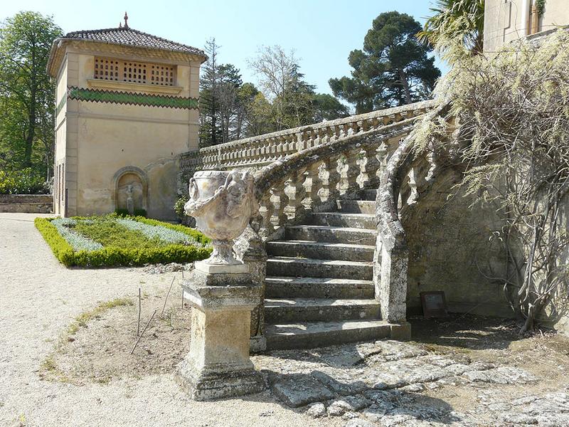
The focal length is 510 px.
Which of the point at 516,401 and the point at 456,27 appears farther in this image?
the point at 456,27

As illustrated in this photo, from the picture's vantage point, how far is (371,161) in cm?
850

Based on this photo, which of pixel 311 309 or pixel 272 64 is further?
pixel 272 64

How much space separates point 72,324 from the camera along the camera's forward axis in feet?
19.6

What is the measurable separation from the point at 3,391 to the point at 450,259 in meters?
5.73

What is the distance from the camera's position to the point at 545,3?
805 cm

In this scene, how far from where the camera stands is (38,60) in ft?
112

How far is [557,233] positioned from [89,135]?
16790 millimetres

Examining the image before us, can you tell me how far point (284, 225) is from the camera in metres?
7.55

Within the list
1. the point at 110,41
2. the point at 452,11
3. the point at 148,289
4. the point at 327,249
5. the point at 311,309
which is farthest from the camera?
the point at 110,41

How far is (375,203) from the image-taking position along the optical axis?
679cm

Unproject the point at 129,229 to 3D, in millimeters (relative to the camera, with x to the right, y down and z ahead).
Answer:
(-4447, 458, 14703)

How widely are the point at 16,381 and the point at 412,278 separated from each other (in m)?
5.10

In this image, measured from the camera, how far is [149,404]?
396cm

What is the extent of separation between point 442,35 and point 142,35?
16.8 m

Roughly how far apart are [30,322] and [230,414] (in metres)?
3.53

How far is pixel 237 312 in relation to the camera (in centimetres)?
425

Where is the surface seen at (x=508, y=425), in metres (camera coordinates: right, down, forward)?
(1.64, 1.55, 3.76)

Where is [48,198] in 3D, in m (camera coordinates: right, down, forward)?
(-11.84, -0.77, 25.81)

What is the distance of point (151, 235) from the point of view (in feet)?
44.1

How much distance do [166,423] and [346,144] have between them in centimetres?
520

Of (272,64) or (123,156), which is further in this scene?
(272,64)

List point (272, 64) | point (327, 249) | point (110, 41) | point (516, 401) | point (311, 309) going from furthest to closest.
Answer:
point (272, 64), point (110, 41), point (327, 249), point (311, 309), point (516, 401)
